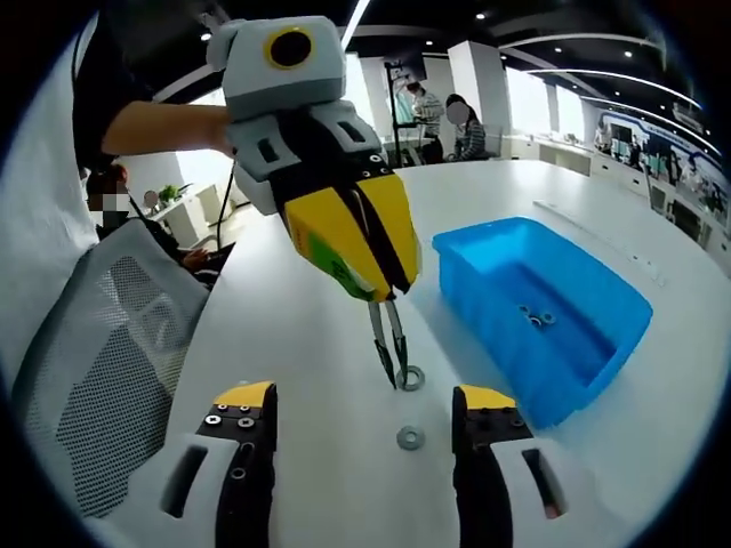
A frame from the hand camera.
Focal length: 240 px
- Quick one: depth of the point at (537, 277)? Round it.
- 20 centimeters
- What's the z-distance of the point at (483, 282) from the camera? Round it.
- 14 centimeters
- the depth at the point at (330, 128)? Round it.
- 11 centimeters
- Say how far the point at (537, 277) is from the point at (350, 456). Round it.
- 23 centimeters
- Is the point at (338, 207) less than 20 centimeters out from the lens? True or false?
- True
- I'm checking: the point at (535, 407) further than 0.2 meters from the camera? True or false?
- False
